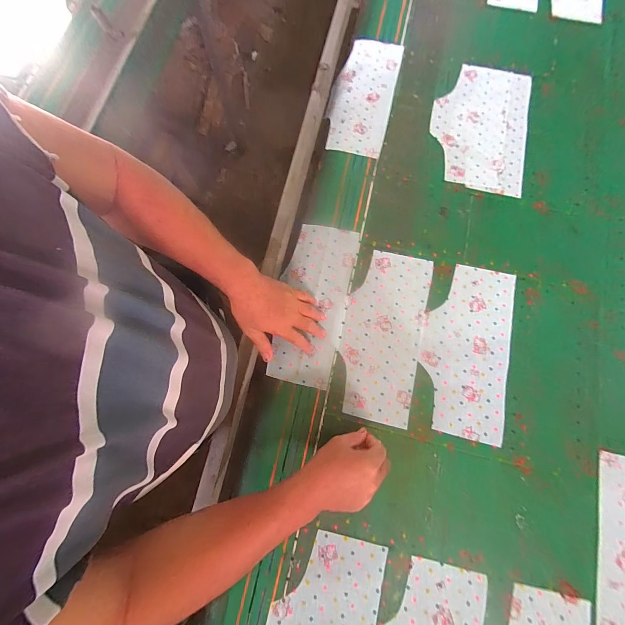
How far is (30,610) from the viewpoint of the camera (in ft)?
0.694

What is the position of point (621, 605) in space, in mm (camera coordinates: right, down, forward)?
(493, 467, 460)

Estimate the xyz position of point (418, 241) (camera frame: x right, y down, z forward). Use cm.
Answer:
(22.0, -14.8, 59.8)

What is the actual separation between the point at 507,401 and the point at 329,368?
33.2 centimetres

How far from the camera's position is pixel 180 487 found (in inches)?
22.10

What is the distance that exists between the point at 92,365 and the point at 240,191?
63.97 inches

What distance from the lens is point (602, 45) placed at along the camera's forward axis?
0.727m

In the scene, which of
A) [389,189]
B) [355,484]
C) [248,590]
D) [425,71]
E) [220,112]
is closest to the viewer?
[355,484]

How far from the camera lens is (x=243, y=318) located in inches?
17.81

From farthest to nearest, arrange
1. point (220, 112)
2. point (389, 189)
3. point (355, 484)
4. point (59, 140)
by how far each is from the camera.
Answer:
1. point (220, 112)
2. point (389, 189)
3. point (355, 484)
4. point (59, 140)

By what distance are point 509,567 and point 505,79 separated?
1.020 metres

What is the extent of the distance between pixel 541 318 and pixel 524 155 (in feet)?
1.248

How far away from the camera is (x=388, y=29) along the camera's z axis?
2.492ft

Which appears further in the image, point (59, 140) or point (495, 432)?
point (495, 432)

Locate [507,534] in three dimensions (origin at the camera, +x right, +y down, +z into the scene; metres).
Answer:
(0.327, 0.372, 0.482)

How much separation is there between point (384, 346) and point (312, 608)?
0.441 m

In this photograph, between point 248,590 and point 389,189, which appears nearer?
point 248,590

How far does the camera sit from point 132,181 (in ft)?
1.202

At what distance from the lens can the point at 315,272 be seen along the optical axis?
23.17 inches

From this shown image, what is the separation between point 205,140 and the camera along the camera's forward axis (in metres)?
1.510

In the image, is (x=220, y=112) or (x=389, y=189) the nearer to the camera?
(x=389, y=189)

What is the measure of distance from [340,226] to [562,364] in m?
0.504

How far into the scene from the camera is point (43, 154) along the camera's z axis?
0.251 metres
